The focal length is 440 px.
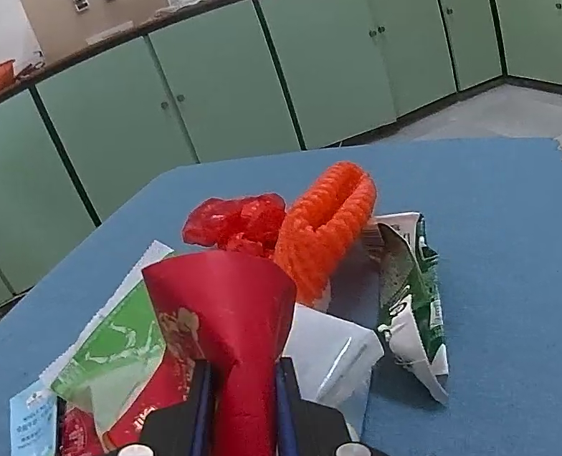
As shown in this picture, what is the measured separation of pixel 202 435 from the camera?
8.1 centimetres

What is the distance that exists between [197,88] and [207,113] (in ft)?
0.345

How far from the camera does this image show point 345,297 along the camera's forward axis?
0.303 m

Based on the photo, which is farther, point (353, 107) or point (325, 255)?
point (353, 107)

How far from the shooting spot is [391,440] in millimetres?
197

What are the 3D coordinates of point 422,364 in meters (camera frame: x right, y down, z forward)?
(0.071, 0.066, 0.202)

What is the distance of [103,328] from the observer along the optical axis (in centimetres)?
24.1

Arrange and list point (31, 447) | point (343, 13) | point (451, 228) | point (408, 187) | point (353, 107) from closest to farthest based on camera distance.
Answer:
point (31, 447), point (451, 228), point (408, 187), point (343, 13), point (353, 107)

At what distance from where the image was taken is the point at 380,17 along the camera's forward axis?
1760mm

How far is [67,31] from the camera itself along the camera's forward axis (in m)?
1.468

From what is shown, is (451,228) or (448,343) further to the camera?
(451,228)

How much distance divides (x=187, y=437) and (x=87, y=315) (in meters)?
0.348

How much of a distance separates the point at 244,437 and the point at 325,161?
0.453 m

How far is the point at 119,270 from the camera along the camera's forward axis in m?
0.441

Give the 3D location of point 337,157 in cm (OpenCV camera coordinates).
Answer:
(6.9, -8.5, 52.4)

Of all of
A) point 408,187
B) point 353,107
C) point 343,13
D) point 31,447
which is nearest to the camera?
point 31,447

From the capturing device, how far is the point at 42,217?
1473mm

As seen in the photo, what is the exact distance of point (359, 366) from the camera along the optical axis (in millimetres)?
179

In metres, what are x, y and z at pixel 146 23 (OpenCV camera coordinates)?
(-0.465, -0.743, 1.410)

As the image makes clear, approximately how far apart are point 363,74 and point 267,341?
187.4cm

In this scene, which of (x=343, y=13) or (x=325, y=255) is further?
(x=343, y=13)

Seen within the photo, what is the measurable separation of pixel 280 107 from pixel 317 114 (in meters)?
0.173

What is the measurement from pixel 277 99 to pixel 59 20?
0.938 metres
